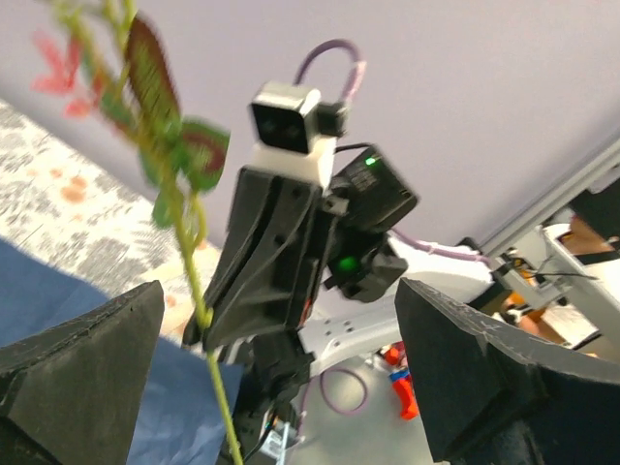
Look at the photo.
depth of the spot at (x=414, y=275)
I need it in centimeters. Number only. 45.7
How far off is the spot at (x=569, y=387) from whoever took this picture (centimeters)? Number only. 6.2
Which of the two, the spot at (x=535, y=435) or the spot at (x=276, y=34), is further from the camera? spot at (x=276, y=34)
